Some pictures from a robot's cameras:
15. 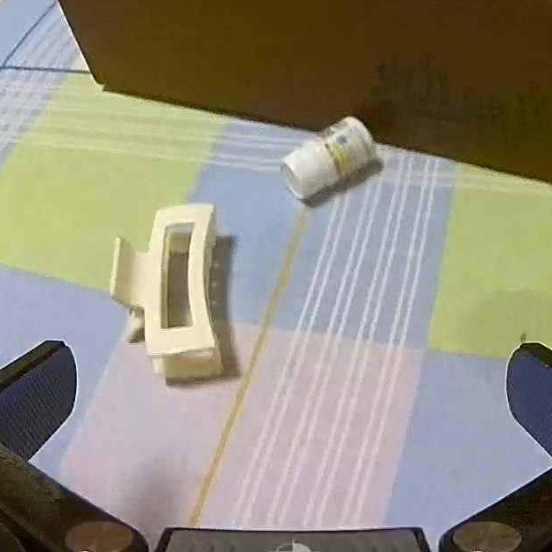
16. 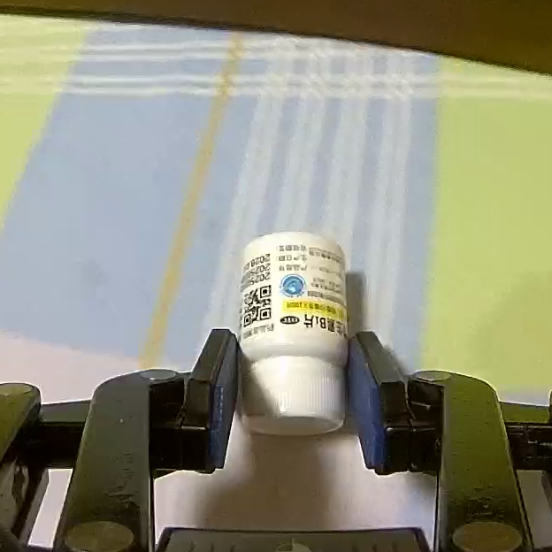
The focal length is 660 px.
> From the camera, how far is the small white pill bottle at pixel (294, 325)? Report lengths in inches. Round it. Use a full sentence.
The small white pill bottle at pixel (294, 325) lies at roughly 5 in from the camera.
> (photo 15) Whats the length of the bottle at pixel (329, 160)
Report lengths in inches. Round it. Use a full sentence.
The overall length of the bottle at pixel (329, 160) works out to 2 in.
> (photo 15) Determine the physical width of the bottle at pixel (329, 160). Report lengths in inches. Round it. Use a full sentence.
The bottle at pixel (329, 160) has a width of 1 in.
